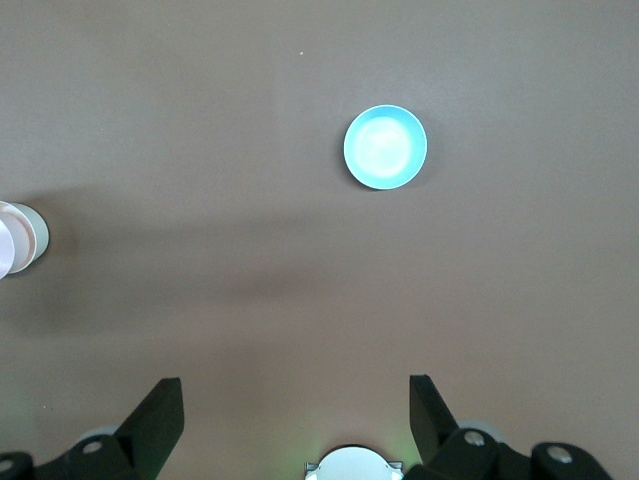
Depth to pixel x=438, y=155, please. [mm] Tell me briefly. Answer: The camera is separated from pixel x=438, y=155 by 607 mm.
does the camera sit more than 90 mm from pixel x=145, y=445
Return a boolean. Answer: True
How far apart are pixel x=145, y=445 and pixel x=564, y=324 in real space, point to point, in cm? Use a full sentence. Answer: In the real scene, pixel x=145, y=445 and pixel x=564, y=324 are separated by 72.1 cm, point to point.
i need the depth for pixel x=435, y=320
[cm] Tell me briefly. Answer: Pixel x=435, y=320 is at a depth of 66.8 cm.
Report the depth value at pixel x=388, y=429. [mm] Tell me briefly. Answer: The range from the camera to pixel x=388, y=429 is 720 mm.
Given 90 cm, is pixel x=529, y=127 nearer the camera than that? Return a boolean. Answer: True
